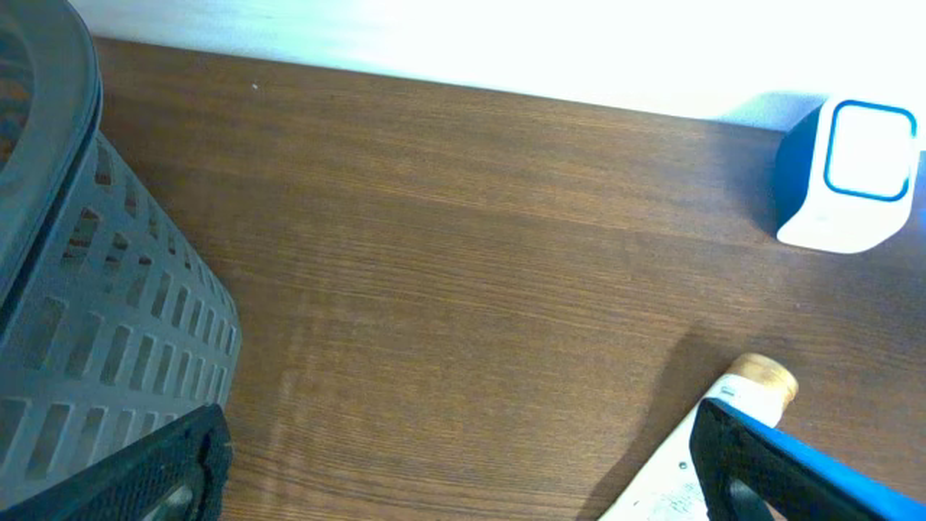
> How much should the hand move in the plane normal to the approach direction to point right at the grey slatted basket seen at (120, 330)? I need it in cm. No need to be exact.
16cm left, 5cm down.
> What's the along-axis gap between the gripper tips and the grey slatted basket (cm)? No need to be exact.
About 11cm.
